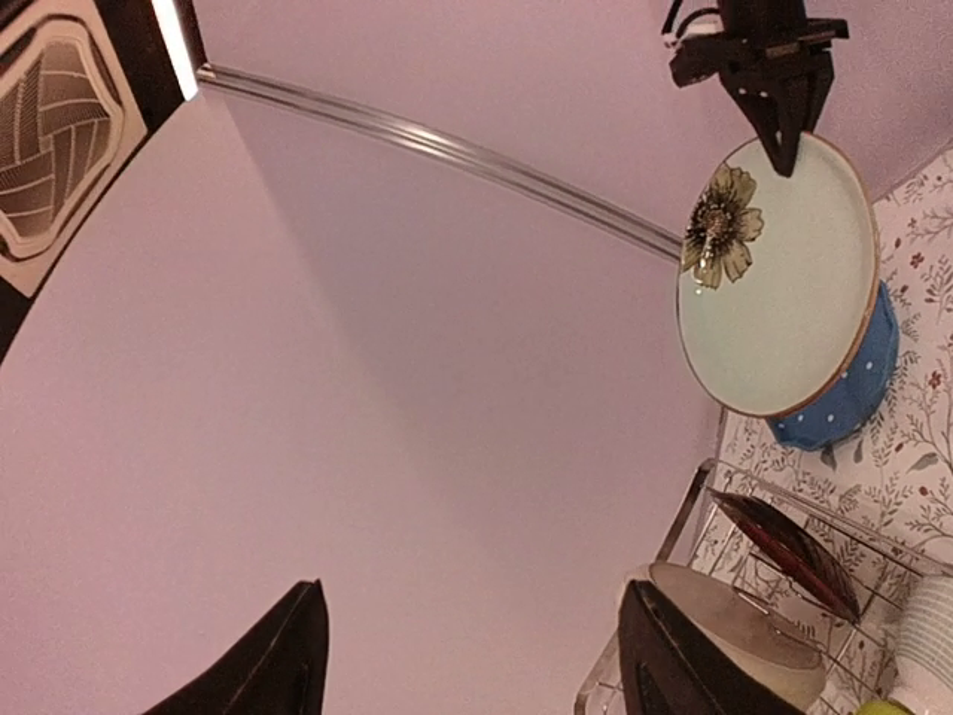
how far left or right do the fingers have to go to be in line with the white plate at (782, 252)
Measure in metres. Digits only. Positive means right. 0.213
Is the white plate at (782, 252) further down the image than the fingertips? no
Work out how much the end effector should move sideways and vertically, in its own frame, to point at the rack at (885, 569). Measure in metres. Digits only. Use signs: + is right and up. (0.319, -0.185)
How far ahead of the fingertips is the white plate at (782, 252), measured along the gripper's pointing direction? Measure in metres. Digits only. 0.240
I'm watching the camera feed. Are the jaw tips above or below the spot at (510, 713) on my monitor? above
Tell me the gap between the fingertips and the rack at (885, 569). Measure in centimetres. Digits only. 38.7
